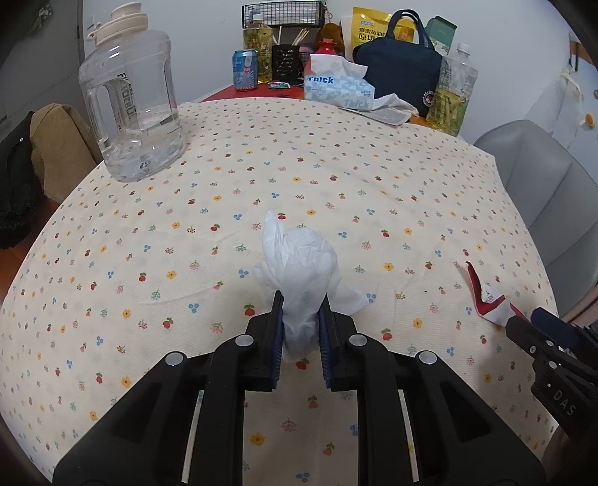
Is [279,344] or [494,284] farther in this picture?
[494,284]

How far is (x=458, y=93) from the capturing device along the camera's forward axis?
32.1cm

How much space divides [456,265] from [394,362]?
147 mm

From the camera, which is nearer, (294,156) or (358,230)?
(358,230)

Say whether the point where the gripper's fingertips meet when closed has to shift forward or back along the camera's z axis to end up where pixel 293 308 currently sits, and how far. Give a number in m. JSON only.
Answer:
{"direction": "back", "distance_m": 0.027}

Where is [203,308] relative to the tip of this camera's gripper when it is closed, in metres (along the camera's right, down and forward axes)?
(-0.062, 0.010, 0.005)

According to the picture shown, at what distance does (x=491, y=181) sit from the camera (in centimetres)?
28.8

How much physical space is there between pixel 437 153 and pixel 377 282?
29.1 centimetres

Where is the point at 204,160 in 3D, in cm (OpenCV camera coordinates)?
(-11.3, -9.5, 24.9)

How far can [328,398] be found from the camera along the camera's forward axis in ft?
0.344

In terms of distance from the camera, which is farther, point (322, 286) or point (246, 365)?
point (322, 286)

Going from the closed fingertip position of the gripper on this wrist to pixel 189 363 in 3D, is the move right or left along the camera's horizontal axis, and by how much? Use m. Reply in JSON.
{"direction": "left", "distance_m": 0.037}

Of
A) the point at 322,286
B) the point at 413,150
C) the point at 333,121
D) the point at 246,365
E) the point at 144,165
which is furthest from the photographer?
the point at 333,121

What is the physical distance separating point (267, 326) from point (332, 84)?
444 millimetres

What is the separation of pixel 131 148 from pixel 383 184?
29.3cm

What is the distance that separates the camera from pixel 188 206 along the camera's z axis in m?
0.196

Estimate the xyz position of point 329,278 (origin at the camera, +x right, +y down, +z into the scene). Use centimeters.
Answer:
(1.6, 2.0, 11.7)

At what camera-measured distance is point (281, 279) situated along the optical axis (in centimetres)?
11.1

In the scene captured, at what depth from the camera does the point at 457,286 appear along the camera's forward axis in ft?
0.507

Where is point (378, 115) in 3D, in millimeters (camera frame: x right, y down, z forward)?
(159, -248, 393)

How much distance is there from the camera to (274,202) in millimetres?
203

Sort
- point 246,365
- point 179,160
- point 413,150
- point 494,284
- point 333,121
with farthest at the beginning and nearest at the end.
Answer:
point 333,121 → point 413,150 → point 179,160 → point 494,284 → point 246,365

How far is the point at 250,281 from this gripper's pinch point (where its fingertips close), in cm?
3.9

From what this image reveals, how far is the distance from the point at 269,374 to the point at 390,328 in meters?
0.100

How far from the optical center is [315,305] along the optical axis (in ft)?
0.345

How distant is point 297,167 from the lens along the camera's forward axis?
242 millimetres

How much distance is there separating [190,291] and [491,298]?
0.237 metres
